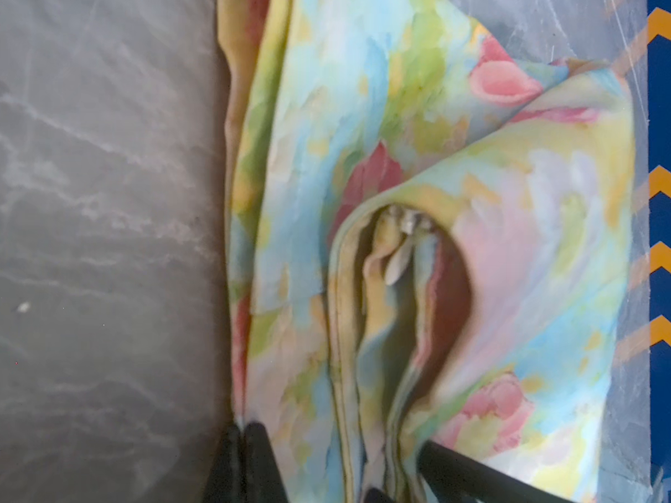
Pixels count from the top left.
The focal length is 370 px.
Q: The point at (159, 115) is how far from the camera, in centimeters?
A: 7.8 centimeters.
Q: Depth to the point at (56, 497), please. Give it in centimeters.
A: 6.6 centimeters.
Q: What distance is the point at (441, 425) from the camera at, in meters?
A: 0.124 meters.
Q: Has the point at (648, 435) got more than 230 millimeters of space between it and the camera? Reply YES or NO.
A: YES.
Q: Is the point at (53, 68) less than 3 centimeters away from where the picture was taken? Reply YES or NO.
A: NO.
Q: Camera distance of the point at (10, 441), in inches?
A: 2.4 inches.
